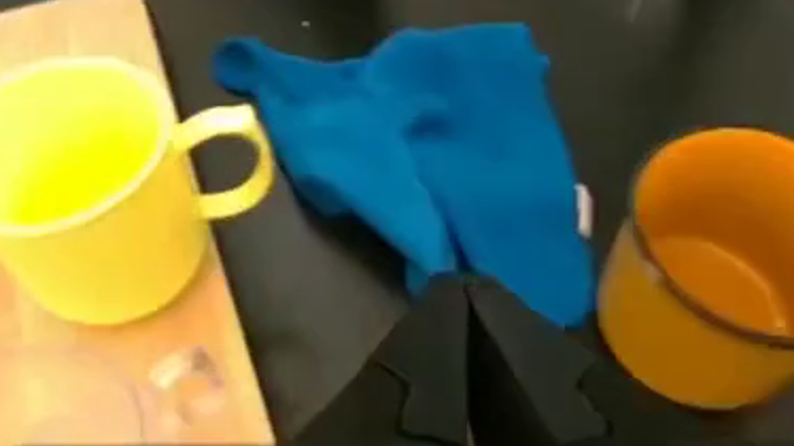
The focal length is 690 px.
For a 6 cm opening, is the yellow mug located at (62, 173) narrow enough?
nope
